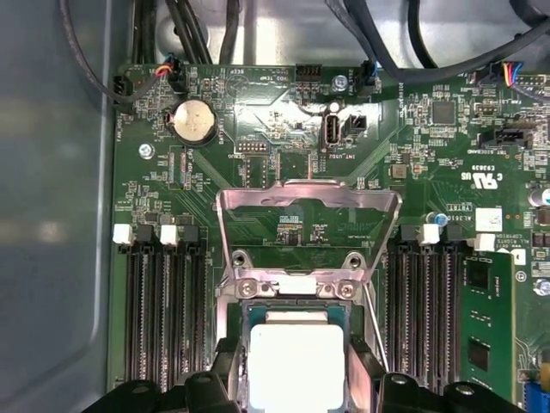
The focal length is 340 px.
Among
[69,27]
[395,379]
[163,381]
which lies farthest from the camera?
[163,381]

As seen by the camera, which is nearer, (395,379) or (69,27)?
(395,379)

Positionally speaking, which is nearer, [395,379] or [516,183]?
[395,379]

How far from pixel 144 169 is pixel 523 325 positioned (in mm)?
200

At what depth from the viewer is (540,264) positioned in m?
0.165

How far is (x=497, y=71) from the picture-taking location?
0.515 feet

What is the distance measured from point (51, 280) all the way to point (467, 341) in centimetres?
17.6

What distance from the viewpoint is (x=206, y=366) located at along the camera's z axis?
162 mm

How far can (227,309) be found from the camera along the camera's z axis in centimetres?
16.2

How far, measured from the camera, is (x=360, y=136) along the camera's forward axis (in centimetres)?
16.8

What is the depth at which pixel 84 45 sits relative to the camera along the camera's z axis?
144 mm

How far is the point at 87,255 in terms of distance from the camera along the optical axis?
0.488 ft

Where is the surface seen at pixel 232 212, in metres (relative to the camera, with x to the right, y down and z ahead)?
(-0.020, 0.001, 0.165)

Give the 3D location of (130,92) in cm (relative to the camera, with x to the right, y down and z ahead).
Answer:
(-6.9, -5.7, 16.3)

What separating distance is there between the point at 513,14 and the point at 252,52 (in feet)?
0.473

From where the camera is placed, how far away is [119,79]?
15.9 cm

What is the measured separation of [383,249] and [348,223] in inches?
0.82
